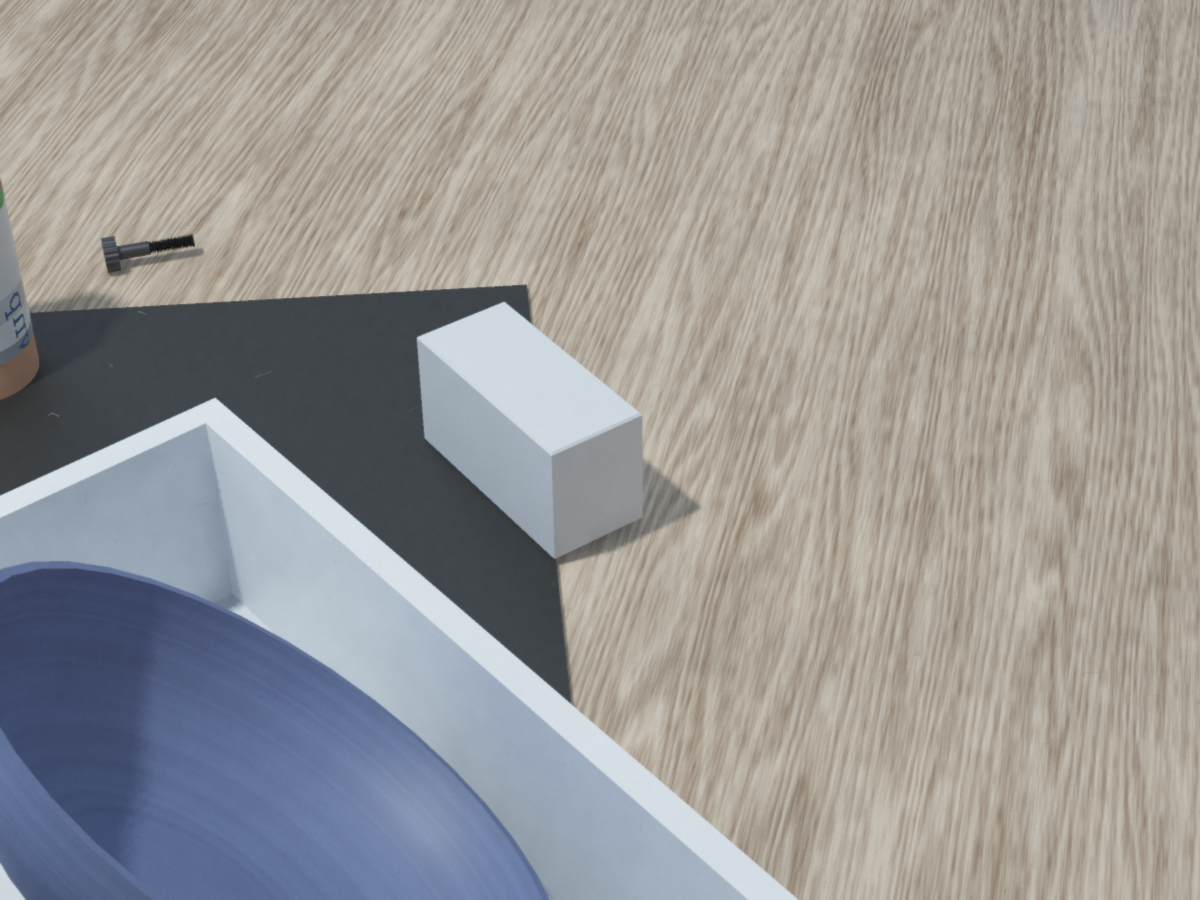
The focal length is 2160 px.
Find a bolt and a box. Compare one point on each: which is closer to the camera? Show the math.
Bolt: pixel (139, 249), depth ≈ 88.2 cm
Box: pixel (531, 428), depth ≈ 72.0 cm
Compare the depths: 72.0 < 88.2
Answer: box
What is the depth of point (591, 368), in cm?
82.9
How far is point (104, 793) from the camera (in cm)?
56.3
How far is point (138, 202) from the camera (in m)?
0.927
